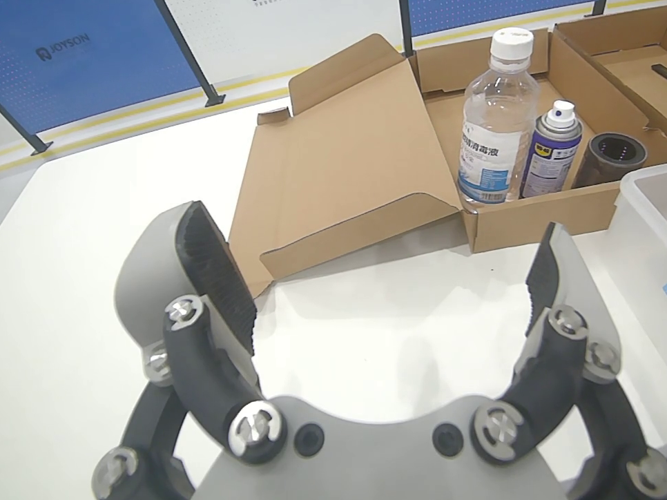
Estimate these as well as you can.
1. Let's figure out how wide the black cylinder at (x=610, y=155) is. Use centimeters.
5.7 cm.
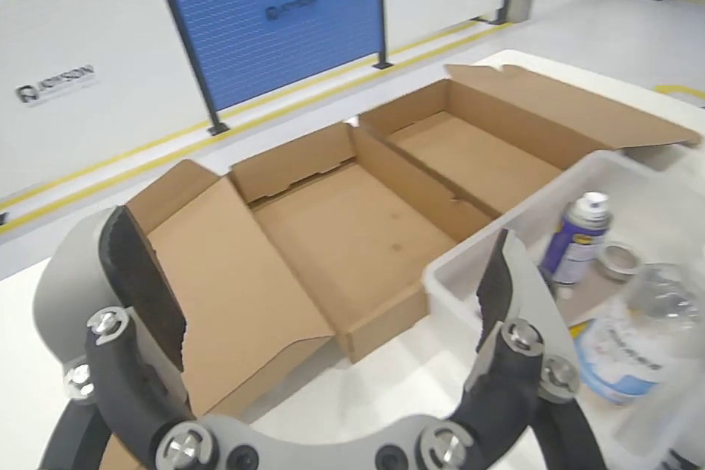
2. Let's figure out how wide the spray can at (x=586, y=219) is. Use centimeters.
4.1 cm.
